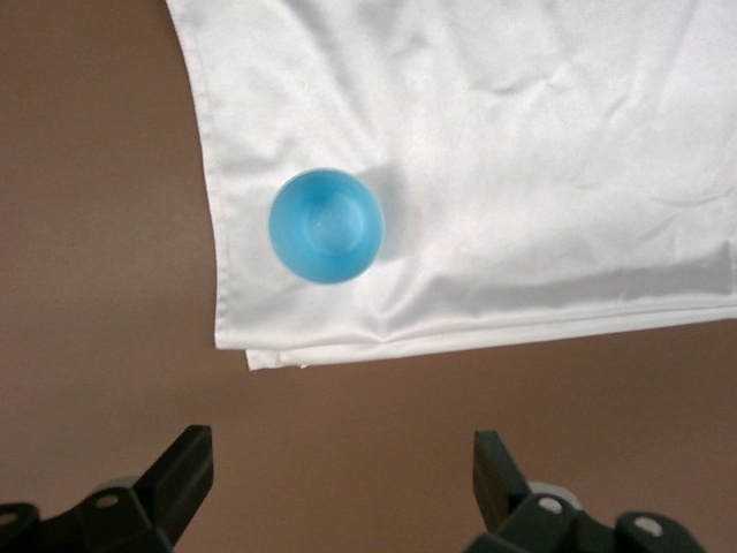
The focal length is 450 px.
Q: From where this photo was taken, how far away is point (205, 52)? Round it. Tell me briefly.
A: Depth: 0.35 metres.
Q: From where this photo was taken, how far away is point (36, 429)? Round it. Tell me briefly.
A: Depth: 0.40 metres.
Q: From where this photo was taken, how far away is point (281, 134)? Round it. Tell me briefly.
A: Depth: 0.36 metres.
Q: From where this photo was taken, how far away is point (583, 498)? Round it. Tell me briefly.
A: Depth: 0.42 metres.
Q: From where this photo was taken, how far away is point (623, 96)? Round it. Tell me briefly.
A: Depth: 0.36 metres.
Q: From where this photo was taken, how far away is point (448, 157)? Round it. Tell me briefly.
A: Depth: 0.36 metres.
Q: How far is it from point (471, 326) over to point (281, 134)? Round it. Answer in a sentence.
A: It comes to 0.22 metres.
